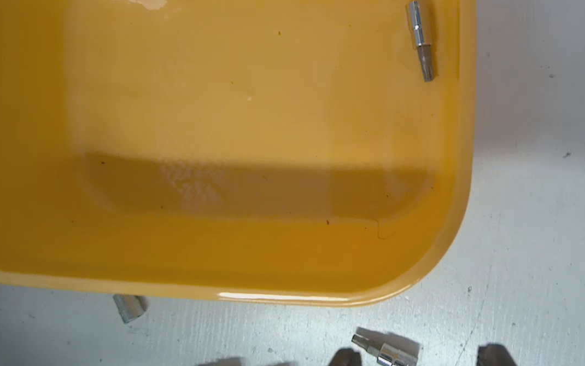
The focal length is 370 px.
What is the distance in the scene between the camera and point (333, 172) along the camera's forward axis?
0.20 m

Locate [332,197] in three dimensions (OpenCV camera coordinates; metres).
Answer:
(0.024, 0.008, 0.206)

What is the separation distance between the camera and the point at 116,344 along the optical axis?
26.7 cm

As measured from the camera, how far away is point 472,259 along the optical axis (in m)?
0.19

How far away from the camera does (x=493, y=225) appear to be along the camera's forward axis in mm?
180

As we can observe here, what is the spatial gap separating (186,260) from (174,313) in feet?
0.21

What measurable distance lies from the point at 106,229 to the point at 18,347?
104mm

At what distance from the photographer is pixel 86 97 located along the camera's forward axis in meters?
0.25

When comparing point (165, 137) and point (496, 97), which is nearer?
point (496, 97)

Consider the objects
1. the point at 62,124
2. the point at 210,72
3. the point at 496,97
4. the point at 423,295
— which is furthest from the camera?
the point at 62,124

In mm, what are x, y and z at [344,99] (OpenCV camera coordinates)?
(30, -42, 198)

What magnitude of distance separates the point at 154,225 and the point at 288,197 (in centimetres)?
8.0

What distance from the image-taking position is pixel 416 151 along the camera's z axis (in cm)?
18.7

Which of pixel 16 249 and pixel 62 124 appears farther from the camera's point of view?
pixel 62 124

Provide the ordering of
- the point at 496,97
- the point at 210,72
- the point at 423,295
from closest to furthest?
the point at 496,97 < the point at 423,295 < the point at 210,72

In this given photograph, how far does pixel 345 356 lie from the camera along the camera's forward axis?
0.290 feet

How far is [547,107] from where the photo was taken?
163mm

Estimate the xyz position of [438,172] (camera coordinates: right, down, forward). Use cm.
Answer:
(7.7, -0.5, 18.3)

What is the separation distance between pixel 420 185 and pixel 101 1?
0.21 meters

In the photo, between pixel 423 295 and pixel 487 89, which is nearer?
pixel 487 89

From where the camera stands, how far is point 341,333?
0.710 feet

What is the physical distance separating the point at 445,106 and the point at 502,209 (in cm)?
6.0

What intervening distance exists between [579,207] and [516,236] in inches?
1.39
